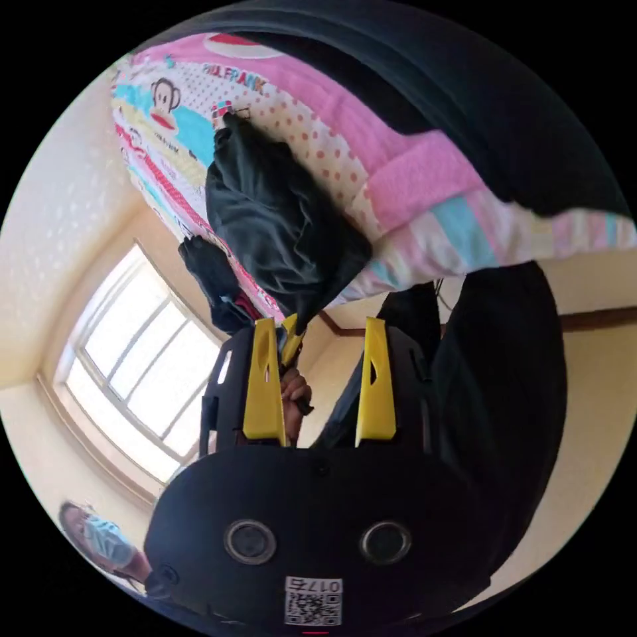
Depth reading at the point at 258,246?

10.0 inches from the camera.

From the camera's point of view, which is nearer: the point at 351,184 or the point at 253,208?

That would be the point at 351,184.

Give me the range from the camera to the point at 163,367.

Its depth is about 60.1 inches.

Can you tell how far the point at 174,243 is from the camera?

The camera is 53.8 inches from the point at 174,243.

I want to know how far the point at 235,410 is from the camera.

Roughly 2.5 inches from the viewpoint.

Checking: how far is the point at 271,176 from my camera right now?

Maybe 6.6 inches.

